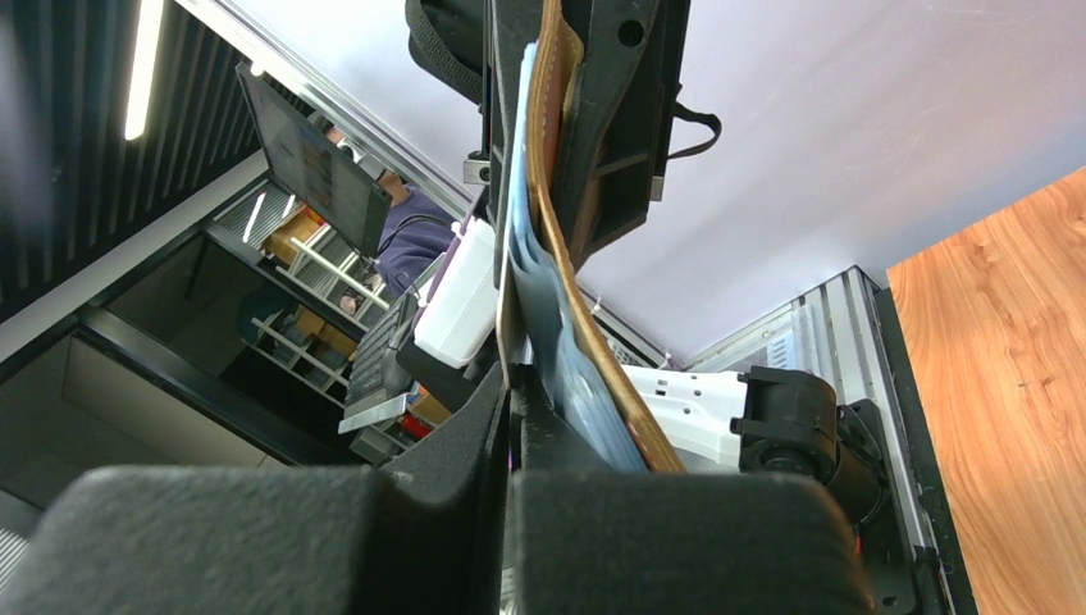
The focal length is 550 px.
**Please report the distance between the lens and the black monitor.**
681 millimeters

